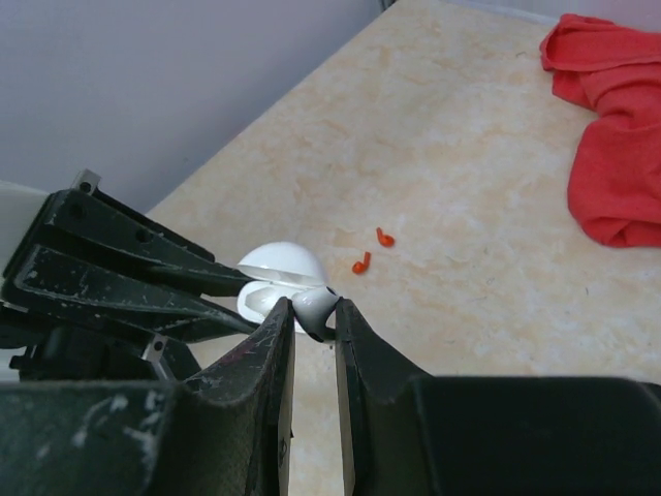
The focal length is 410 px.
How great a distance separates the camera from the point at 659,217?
37.0 centimetres

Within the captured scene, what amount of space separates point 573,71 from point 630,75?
0.096 meters

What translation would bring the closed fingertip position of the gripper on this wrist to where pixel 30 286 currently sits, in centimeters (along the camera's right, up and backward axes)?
(-13.4, 0.4, -3.5)

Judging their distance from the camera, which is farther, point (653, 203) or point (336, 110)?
point (336, 110)

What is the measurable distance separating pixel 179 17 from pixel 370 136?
348 mm

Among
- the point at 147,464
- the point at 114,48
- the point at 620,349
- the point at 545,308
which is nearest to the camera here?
the point at 147,464

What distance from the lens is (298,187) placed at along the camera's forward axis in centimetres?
60.7

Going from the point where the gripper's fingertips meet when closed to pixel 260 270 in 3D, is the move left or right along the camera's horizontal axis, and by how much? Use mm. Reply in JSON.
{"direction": "left", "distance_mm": 29}

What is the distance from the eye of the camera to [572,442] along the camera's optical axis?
0.032 meters

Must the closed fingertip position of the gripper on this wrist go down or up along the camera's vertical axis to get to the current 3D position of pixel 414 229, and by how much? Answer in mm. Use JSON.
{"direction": "up", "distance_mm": 47}

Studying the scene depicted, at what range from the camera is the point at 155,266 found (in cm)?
20.8

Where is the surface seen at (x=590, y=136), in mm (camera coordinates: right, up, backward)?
(287, 126, -442)

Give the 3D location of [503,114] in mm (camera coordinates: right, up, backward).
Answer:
(237, 188, -550)

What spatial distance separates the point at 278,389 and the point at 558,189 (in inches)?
19.17

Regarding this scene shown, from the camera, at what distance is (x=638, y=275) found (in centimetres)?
39.3

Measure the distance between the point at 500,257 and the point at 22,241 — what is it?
0.423 meters

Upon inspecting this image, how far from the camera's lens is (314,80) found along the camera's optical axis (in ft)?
2.409

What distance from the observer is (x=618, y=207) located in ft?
1.286

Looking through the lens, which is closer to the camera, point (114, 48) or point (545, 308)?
point (545, 308)

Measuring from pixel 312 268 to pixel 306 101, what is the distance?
1.937ft

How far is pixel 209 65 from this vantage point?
2.242 ft

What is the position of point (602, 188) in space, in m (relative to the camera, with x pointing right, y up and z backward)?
(0.283, 0.065, -0.416)

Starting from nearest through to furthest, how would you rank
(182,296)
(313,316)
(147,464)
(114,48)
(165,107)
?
(147,464) < (313,316) < (182,296) < (114,48) < (165,107)

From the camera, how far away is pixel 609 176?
41.5 centimetres

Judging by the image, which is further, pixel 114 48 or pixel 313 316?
pixel 114 48

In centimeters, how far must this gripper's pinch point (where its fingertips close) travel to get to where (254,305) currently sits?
5.9

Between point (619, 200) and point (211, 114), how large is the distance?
0.635m
